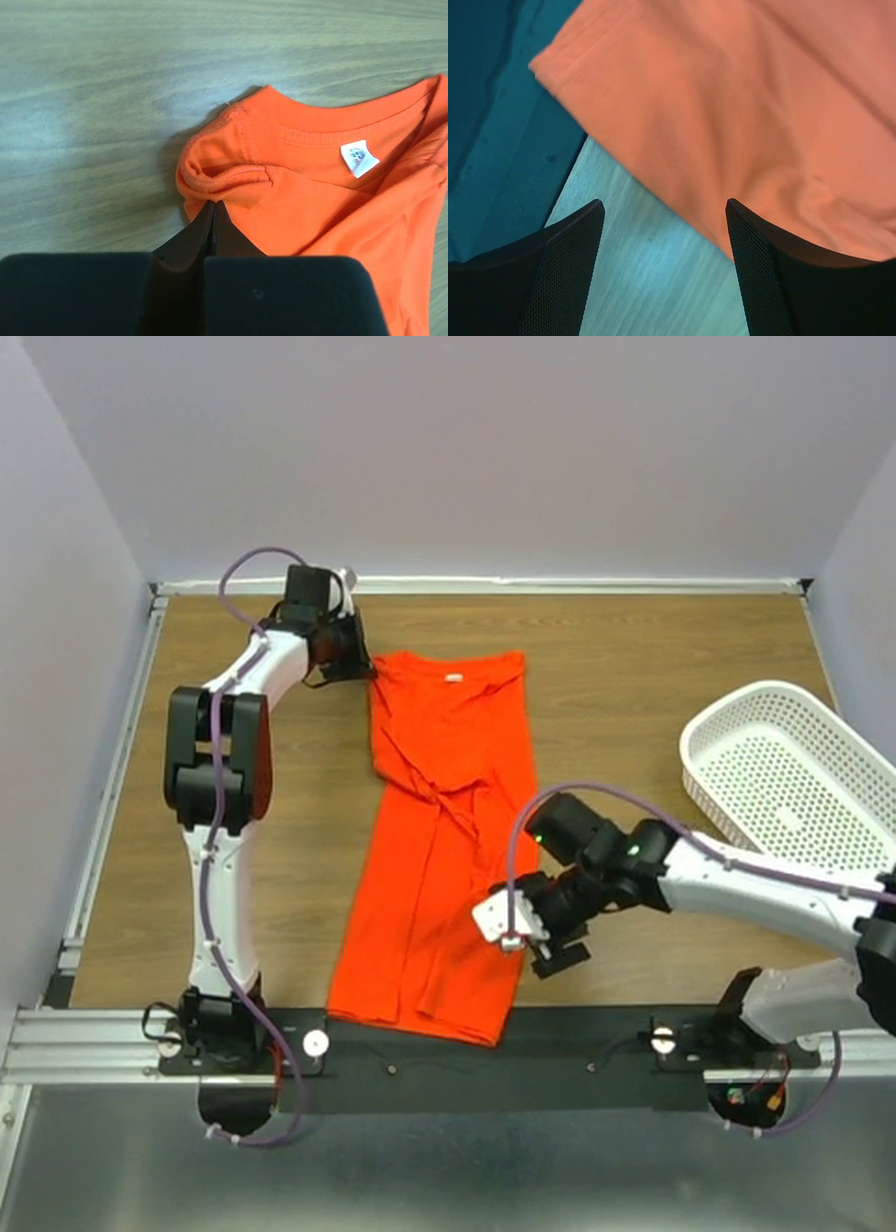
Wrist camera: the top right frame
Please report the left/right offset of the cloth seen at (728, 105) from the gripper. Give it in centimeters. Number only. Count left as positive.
-4
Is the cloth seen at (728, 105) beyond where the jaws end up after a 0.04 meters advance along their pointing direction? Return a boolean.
True
